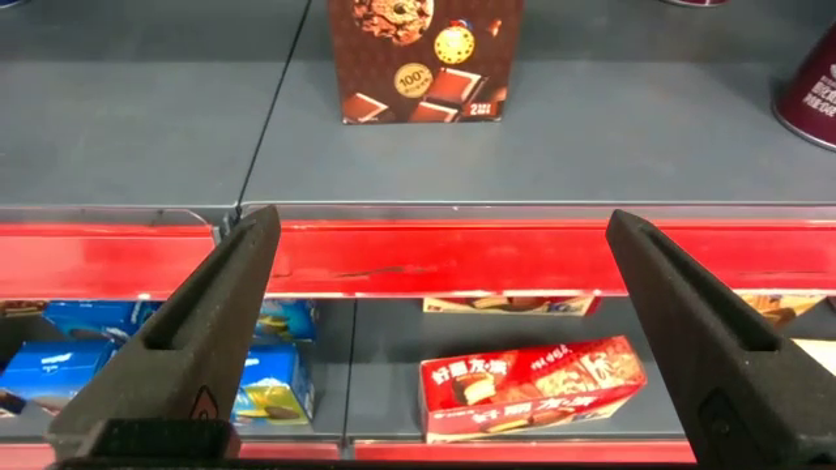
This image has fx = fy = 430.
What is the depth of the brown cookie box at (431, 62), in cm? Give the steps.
Real size ≈ 9.3 cm
Edges: (335, 62), (512, 62)
Apparent size = 512 - 335 = 177 px
Distance from the camera = focal length * real size / apparent size = 430 * 9.3 / 177 = 22.6 cm
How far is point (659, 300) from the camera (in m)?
0.099
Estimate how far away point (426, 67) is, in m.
0.223
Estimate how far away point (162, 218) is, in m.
0.211
